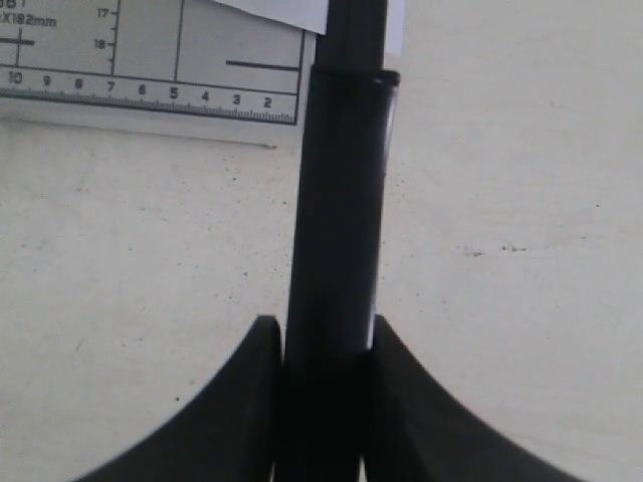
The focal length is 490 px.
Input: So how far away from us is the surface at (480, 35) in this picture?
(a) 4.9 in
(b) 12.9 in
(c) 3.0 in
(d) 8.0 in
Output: (d) 8.0 in
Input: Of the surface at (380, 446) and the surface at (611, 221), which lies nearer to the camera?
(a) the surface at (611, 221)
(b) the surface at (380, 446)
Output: (b) the surface at (380, 446)
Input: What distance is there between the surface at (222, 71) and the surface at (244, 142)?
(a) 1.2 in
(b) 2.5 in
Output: (a) 1.2 in
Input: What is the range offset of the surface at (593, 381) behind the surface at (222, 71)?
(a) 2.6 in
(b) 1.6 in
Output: (b) 1.6 in
